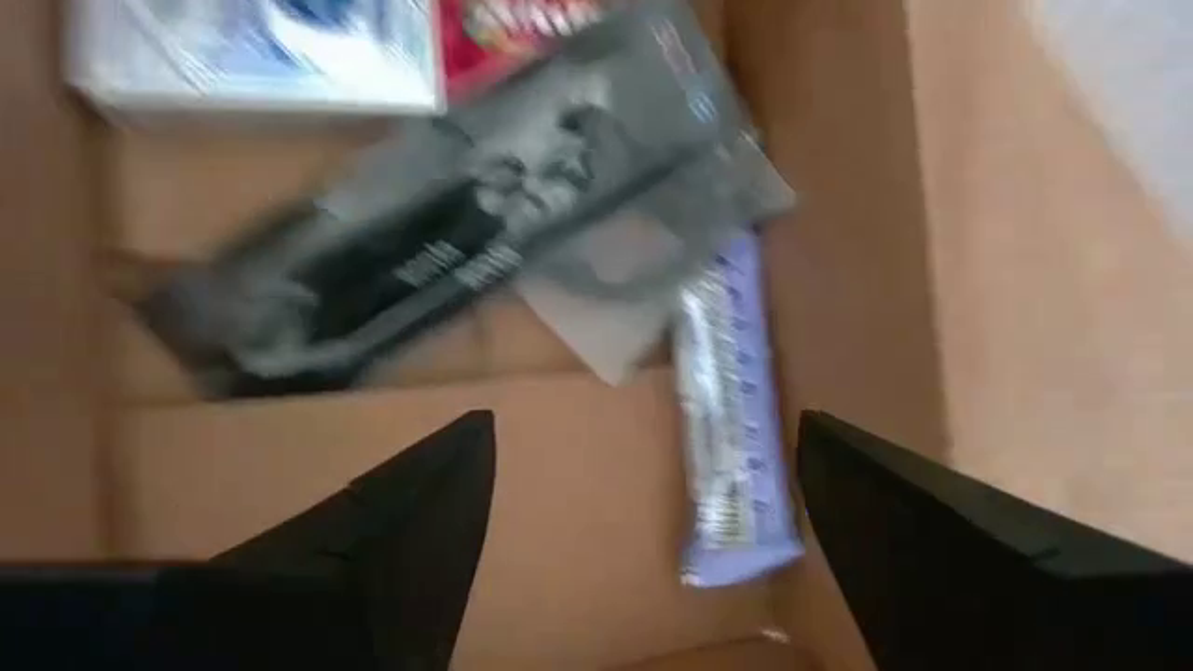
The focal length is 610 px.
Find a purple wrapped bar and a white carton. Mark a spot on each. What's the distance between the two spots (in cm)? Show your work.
Purple wrapped bar: at (726, 420), depth ≈ 20.7 cm
White carton: at (252, 53), depth ≈ 17.3 cm
Difference across the image ≈ 18.1 cm
Depth difference = 20.7 - 17.3 = 3.4 cm
Distance = √(difference across the image² + depth difference²) = √(18.1² + 3.4²) = 18.4 cm
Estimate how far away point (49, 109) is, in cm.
16.0
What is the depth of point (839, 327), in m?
0.182
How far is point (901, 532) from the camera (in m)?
0.075
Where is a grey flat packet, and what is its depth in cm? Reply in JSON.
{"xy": [466, 222], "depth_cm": 19.6}
